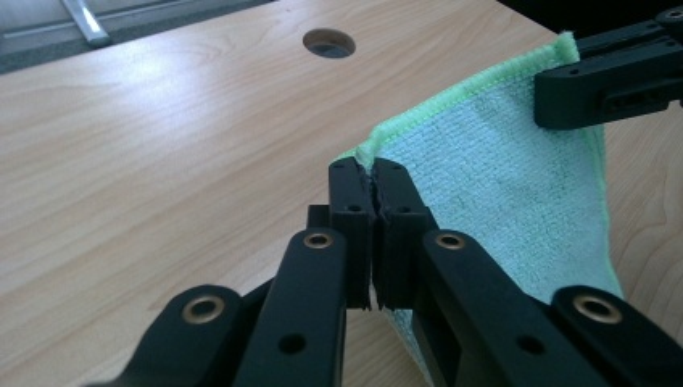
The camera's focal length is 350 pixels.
pixel 20,245 distance from lens: 17 cm.
pixel 300,157 distance from lens: 24 cm.
pixel 252,281 distance from lens: 18 cm.
pixel 82,221 distance from lens: 19 cm.
pixel 429,316 distance from lens: 8 cm.
pixel 371,260 distance from lens: 9 cm.
